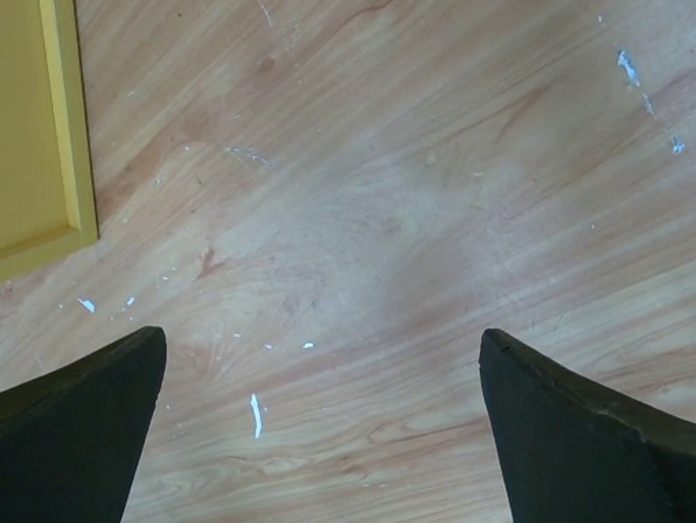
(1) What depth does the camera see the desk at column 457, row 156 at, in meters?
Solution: 0.217 m
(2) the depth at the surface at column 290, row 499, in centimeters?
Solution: 33.8 cm
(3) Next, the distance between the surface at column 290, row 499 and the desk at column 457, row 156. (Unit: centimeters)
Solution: 24.4 cm
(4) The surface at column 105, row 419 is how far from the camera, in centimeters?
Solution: 11.4 cm
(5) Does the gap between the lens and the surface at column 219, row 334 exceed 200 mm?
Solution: yes
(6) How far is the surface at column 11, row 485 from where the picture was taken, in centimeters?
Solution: 8.2 cm
